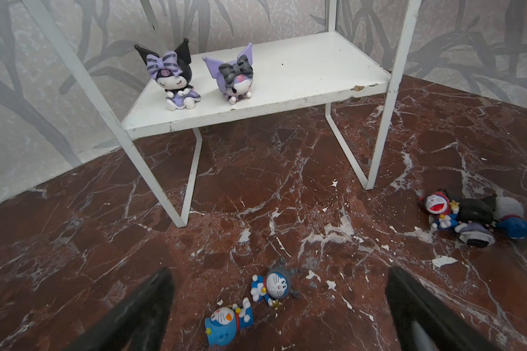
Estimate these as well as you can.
So in this frame, is the blue-headed toy at pixel column 227, row 322 off to the left or the right of the gripper?
left
To increase the distance from the grey-headed blue toy at pixel column 277, row 287, which vertical direction in the image should the gripper take?
up
What should the robot do to move the grey-headed blue toy at pixel column 277, row 287 to where the blue-headed toy at pixel column 227, row 322 is? Give the distances along the camera's left/right, up/down and forward/back.
left by 0.049 m, down by 0.022 m and back by 0.018 m
